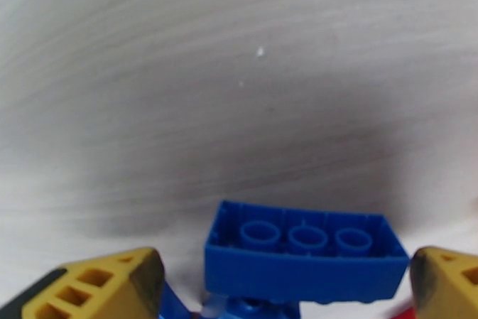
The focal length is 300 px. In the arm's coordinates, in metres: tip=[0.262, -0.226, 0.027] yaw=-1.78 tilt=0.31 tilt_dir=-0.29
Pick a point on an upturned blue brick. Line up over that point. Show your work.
Upturned blue brick: at (302, 256)
Where the gripper would land: (287, 270)
Error right in the image ~ 0.003 m
Error up in the image ~ 0.014 m
Image right, in the arm's axes = (cos(yaw), sin(yaw)) = (cos(-1.78), sin(-1.78)) = (-0.208, -0.978)
Image up, in the arm's axes = (-sin(yaw), cos(yaw)) = (0.978, -0.208)
Move = error right * image right + error up * image up = 0.003 * (-0.208, -0.978) + 0.014 * (0.978, -0.208) = (0.013, -0.006) m
Goal = tip + move = (0.262, -0.226) + (0.013, -0.006) = (0.275, -0.232) m
Distance to move = sqrt(0.013**2 + (-0.006)**2) = 0.014 m
Lined up before moving (within 0.02 m)? 0.014 < 0.02, so yes
